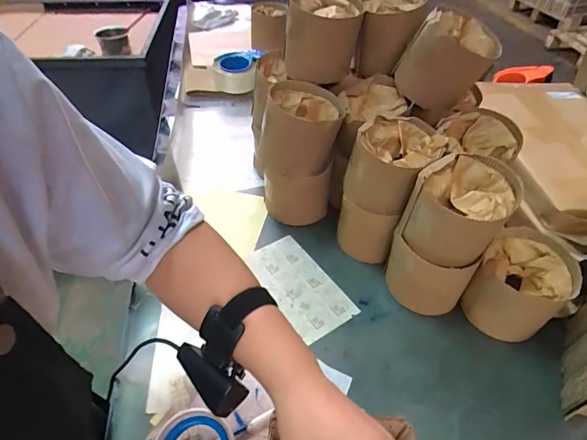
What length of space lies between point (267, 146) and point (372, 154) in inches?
9.57

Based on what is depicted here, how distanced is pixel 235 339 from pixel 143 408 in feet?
0.82

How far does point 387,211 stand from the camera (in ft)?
1.90

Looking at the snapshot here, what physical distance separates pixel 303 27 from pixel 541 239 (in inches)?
19.42

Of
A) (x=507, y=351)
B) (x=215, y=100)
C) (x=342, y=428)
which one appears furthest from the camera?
(x=215, y=100)

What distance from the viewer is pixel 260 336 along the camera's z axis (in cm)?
31.1

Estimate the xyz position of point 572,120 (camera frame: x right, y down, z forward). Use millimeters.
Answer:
(528, -188, 749)

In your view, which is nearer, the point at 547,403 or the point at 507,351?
the point at 547,403

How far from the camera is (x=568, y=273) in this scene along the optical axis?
1.754 ft

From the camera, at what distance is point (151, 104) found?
159.4cm

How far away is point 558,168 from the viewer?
65.1 centimetres

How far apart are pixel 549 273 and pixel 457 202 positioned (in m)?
0.17

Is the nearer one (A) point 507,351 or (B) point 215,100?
(A) point 507,351

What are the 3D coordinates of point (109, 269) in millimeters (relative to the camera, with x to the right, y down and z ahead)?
(-147, 40, 315)

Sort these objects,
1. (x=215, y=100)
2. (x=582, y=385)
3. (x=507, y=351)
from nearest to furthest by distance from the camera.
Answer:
(x=582, y=385) → (x=507, y=351) → (x=215, y=100)

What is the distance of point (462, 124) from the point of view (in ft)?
1.97

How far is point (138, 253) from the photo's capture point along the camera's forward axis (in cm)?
32.5

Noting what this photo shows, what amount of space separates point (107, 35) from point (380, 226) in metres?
1.51

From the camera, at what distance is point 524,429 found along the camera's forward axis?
1.557 feet

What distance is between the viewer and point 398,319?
580 mm

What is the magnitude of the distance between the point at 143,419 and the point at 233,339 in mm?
248

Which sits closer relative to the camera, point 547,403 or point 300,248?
point 547,403

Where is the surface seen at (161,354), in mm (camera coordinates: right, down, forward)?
(-174, 178, 522)
